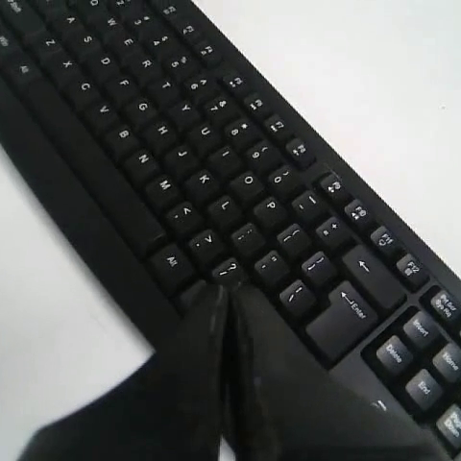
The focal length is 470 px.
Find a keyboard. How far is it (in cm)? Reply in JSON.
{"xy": [179, 173], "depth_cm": 24.8}
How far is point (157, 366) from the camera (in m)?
0.077
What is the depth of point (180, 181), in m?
0.248
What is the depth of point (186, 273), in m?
0.229
